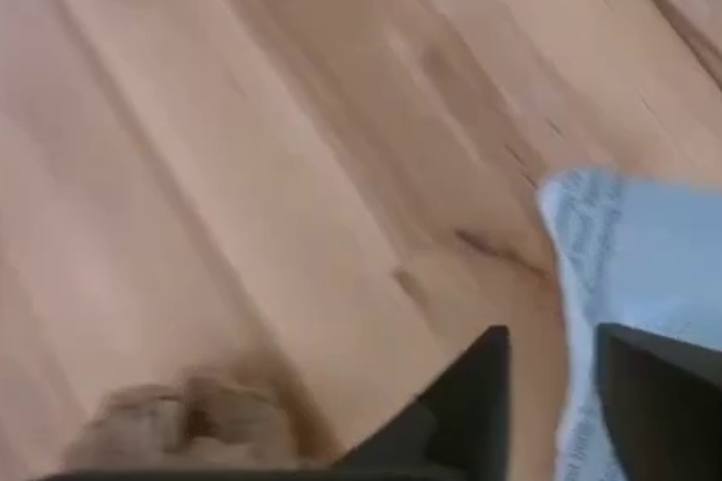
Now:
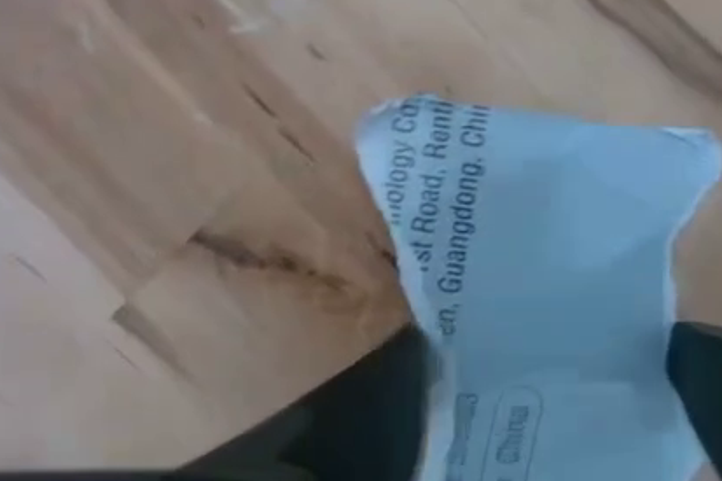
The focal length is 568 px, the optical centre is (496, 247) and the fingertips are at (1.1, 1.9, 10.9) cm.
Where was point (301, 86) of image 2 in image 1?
[541, 148]
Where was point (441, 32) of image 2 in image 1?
[637, 124]
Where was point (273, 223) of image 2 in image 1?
[507, 228]
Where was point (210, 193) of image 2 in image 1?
[472, 204]
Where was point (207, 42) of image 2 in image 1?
[489, 117]
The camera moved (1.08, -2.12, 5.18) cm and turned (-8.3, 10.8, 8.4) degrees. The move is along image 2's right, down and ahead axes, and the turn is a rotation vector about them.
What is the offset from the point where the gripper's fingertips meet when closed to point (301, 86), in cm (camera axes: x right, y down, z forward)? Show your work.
Match in image 1: (541, 148)
Lens distortion: small
Corrected for the turn = (541, 148) rotated by (8.3, -10.8, -8.4) degrees = (412, 62)
Disparity in x = 412 - 301 = 111 px
Pixels from centre = 412 - 496 = -84 px
Depth = (focal length · move right - pixels from centre · move ahead) / disparity = (568 · 1.08 - (-84) · 5.18) / 111 = (613.44 - (-435.12)) / 111 = 1048.56 / 111 = 9.4 cm
Right of the camera = (x - centre x) · depth / focal length = (301 - 496) · 9.4 / 568 = -3.2 cm
Down from the camera = (y - centre y) · depth / focal length = (86 - 247) · 9.4 / 568 = -2.7 cm
From the fingertips = (right, down, depth) - fingertips = (-3.2, -2.7, 9.4) - (1.1, 1.9, 10.9) = (-4.3, -4.6, -1.5) cm
Would the fingertips close on that exact spot? no
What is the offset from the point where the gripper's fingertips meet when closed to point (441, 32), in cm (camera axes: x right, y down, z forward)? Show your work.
Match in image 1: (637, 124)
Lens distortion: small
Corrected for the turn = (637, 124) rotated by (8.3, -10.8, -8.4) degrees = (505, 27)
Disparity in x = 505 - 441 = 64 px
Pixels from centre = 505 - 496 = 9 px
Depth = (focal length · move right - pixels from centre · move ahead) / disparity = (568 · 1.08 - 9 · 5.18) / 64 = (613.44 - 46.62) / 64 = 566.82 / 64 = 8.9 cm
Right of the camera = (x - centre x) · depth / focal length = (441 - 496) · 8.9 / 568 = -0.9 cm
Down from the camera = (y - centre y) · depth / focal length = (32 - 247) · 8.9 / 568 = -3.4 cm
From the fingertips = (right, down, depth) - fingertips = (-0.9, -3.4, 8.9) - (1.1, 1.9, 10.9) = (-2.0, -5.3, -2.0) cm
Would the fingertips close on that exact spot? no
